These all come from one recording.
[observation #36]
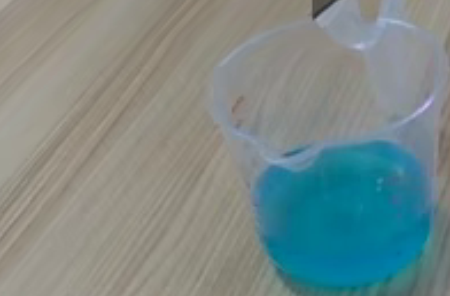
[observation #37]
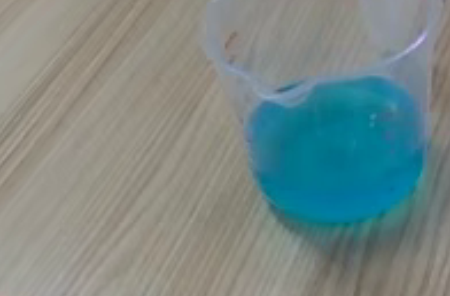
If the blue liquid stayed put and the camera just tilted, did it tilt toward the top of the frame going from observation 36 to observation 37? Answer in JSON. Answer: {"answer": "no"}
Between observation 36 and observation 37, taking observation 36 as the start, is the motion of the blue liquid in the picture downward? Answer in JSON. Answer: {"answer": "no"}
